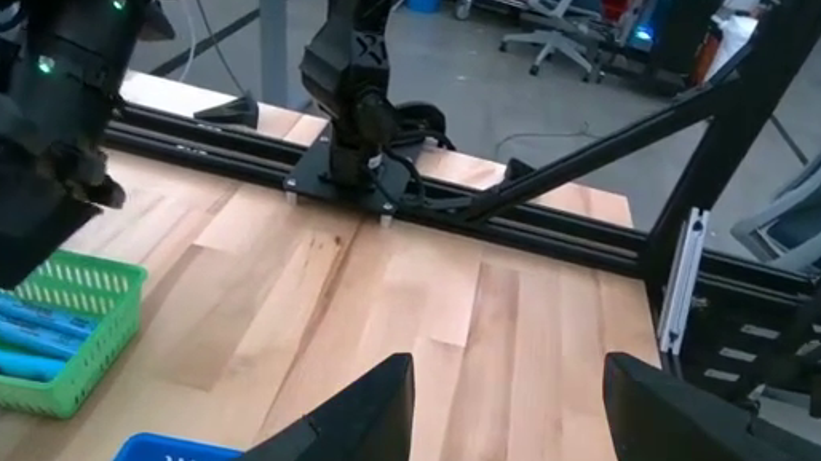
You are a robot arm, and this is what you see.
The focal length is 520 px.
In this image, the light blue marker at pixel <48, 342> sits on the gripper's left.
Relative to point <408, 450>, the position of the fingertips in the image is higher.
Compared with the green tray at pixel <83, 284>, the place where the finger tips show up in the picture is lower.
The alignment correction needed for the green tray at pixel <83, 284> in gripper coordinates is 12.0 in left and 2.9 in down.
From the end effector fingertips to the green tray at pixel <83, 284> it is 16.4 in.
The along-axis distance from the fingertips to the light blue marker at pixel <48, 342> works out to 9.4 in.
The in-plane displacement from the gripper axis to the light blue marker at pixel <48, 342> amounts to 12.3 in left and 4.2 in down.
